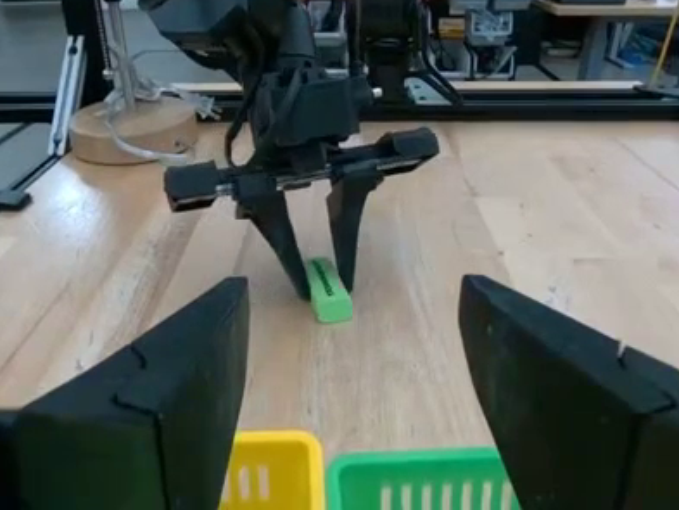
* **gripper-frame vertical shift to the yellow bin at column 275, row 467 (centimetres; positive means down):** 10.2
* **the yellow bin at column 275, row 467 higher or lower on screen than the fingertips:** lower
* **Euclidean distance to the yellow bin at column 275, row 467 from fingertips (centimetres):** 11.8
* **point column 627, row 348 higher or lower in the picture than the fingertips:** lower
